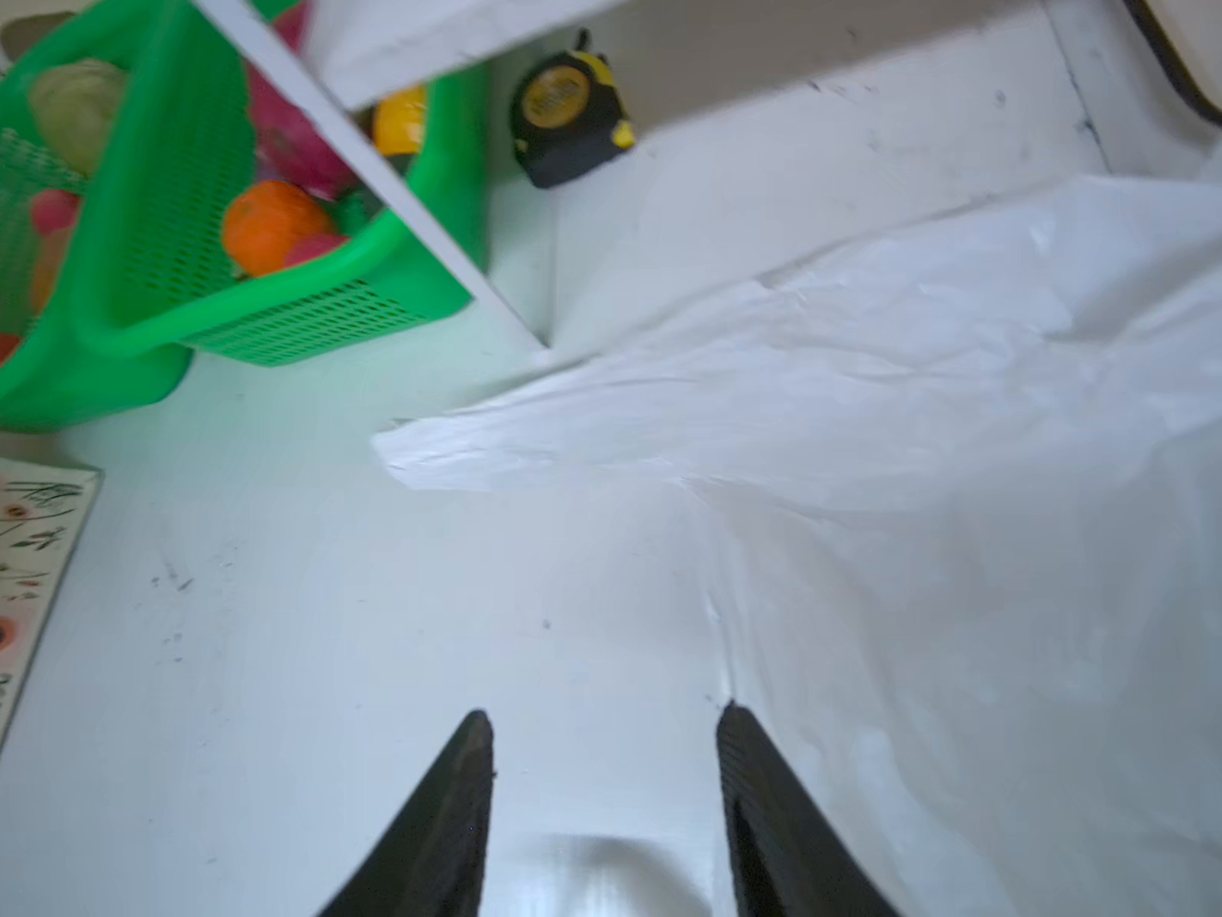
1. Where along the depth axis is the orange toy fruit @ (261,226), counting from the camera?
approximately 339 mm
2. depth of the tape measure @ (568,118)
approximately 303 mm
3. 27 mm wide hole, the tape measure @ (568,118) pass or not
nope
